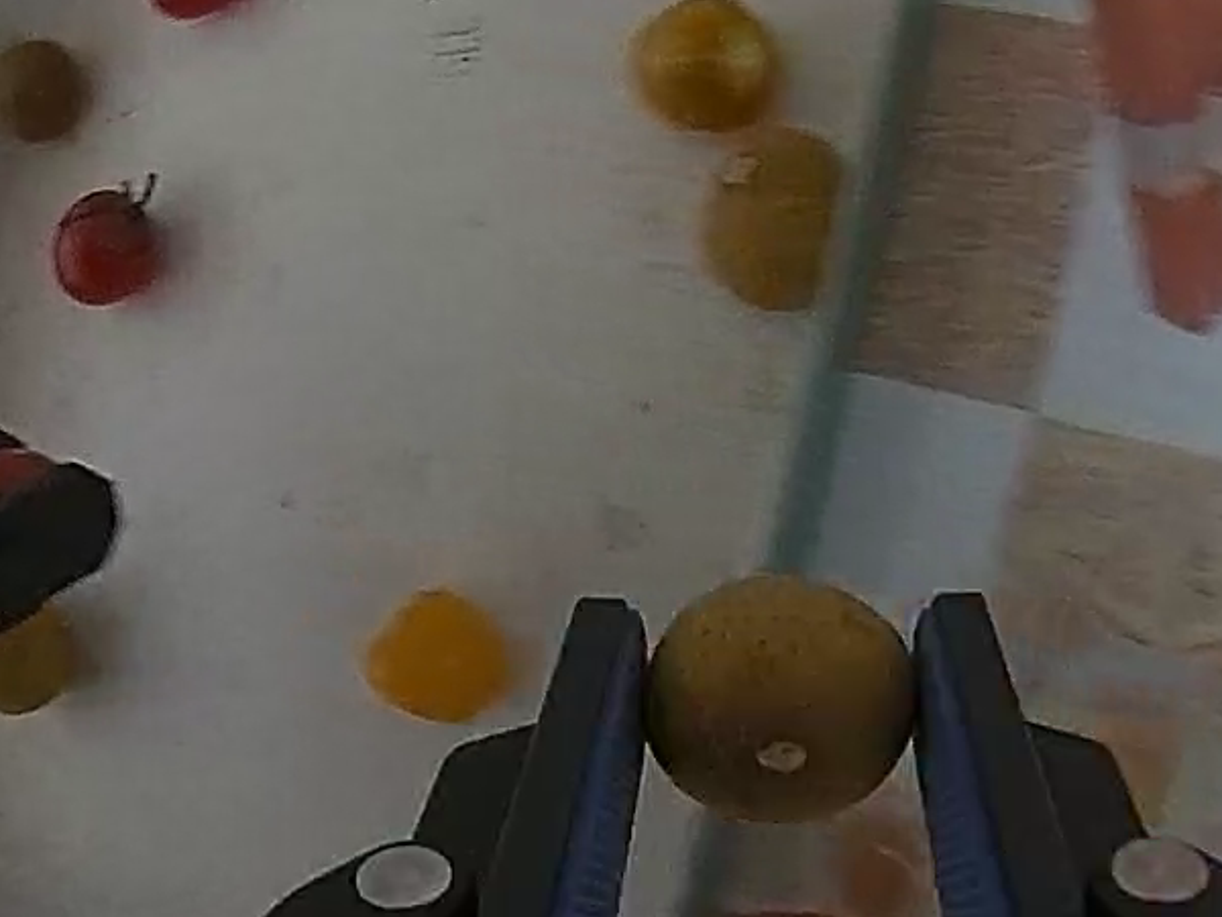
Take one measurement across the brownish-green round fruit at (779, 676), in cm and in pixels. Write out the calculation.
Physical span ≈ 2.4 cm
Endpoints: (779, 575), (779, 822)
Span in the image = 822 − 575 = 247 px
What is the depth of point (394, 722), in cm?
21.0
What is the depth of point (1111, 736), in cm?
18.5
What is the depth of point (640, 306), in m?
0.212
